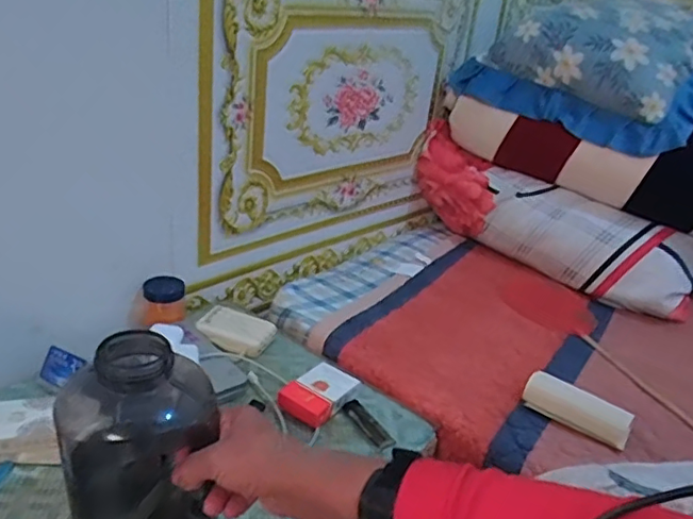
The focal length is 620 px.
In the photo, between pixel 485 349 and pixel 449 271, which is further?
pixel 449 271

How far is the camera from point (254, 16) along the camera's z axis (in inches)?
33.07

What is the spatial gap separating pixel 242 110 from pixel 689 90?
759 mm

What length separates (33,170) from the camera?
2.520ft

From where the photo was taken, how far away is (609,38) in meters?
1.097

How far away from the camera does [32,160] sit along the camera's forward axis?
76.3 cm

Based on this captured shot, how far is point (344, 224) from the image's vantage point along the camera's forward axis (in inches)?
45.59

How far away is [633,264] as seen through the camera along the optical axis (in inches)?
42.67

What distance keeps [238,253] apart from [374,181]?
1.096 feet

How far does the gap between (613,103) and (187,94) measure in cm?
68.8

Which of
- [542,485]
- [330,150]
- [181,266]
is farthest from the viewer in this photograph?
[330,150]

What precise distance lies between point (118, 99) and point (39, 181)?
0.144 metres

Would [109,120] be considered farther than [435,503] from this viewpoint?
Yes

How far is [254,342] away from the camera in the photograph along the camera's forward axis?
2.695 ft

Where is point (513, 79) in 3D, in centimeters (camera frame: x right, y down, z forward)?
(30.0, -32.4, 114.4)

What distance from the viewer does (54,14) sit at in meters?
0.707

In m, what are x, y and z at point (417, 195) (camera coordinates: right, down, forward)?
(0.149, -0.135, 1.324)

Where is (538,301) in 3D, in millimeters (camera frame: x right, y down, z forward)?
(324, 72, 1066)

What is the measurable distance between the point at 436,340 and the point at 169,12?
56.3cm

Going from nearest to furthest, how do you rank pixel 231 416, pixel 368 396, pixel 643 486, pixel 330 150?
pixel 231 416 → pixel 643 486 → pixel 368 396 → pixel 330 150

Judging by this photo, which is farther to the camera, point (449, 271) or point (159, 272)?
point (449, 271)

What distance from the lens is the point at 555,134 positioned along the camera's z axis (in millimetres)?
1114

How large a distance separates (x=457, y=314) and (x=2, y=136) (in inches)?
27.08
